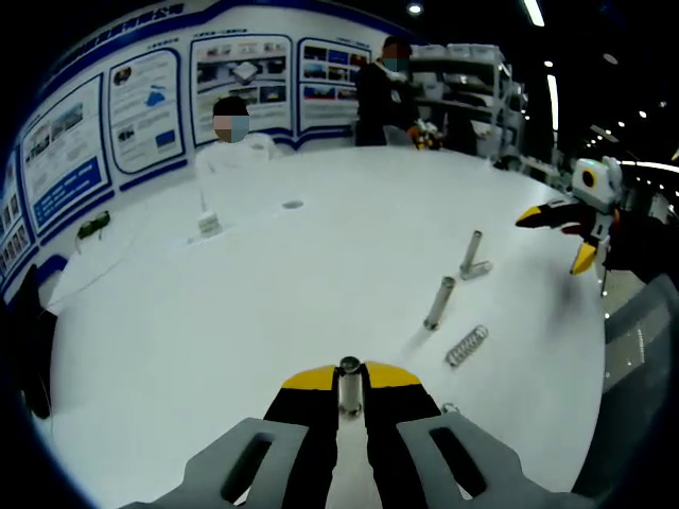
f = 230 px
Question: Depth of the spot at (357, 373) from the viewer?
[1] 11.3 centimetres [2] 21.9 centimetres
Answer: [1] 11.3 centimetres

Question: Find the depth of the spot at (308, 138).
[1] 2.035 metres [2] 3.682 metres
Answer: [1] 2.035 metres

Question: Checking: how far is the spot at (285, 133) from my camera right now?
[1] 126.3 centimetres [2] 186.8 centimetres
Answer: [2] 186.8 centimetres

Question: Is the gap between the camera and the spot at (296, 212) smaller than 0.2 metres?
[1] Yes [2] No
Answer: [2] No

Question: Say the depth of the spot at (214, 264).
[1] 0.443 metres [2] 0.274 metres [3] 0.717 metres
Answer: [2] 0.274 metres

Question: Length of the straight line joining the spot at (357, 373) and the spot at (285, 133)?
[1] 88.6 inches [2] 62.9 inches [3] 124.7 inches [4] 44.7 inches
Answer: [1] 88.6 inches

